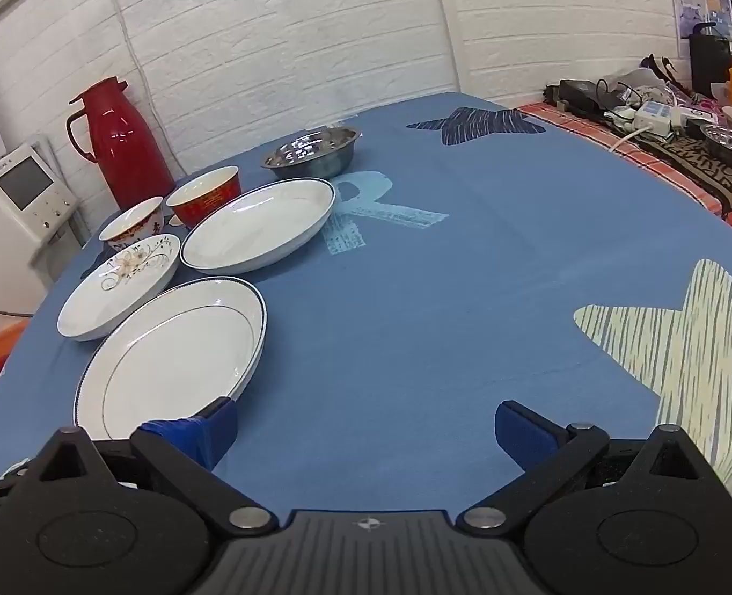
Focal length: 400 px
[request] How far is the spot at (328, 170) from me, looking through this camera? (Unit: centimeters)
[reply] 49.5
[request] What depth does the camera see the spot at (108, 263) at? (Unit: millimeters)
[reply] 448
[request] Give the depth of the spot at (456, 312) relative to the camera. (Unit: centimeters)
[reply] 26.4
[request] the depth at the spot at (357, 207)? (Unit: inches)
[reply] 16.8
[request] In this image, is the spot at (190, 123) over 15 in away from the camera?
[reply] Yes.
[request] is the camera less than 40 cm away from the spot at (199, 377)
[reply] Yes.
